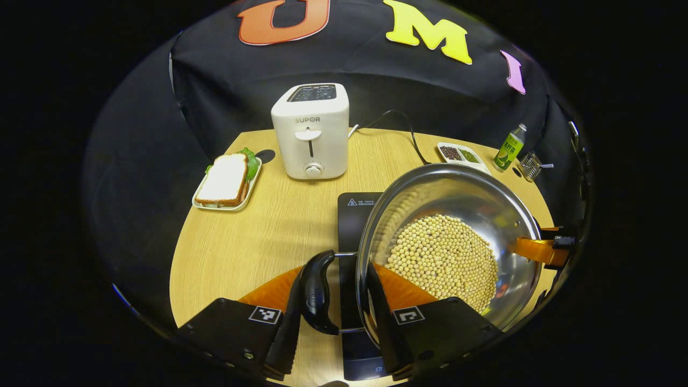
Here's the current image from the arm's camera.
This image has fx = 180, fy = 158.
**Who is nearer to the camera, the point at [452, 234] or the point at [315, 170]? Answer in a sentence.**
In the depth comparison of the point at [452, 234] and the point at [315, 170], the closer one is the point at [452, 234].

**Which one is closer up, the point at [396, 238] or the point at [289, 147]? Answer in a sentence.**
Of the two, the point at [396, 238] and the point at [289, 147], the one nearest the camera is the point at [396, 238].

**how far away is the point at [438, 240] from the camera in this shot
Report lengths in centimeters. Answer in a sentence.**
The camera depth at the point at [438, 240] is 18.7 centimetres.

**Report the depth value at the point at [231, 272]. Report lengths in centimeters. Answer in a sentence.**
The depth of the point at [231, 272] is 19.3 centimetres.

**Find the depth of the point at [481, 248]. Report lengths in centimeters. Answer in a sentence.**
The point at [481, 248] lies at roughly 17.9 centimetres from the camera.

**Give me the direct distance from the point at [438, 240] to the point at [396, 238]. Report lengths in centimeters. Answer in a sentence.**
The direct distance between the point at [438, 240] and the point at [396, 238] works out to 5.9 centimetres.

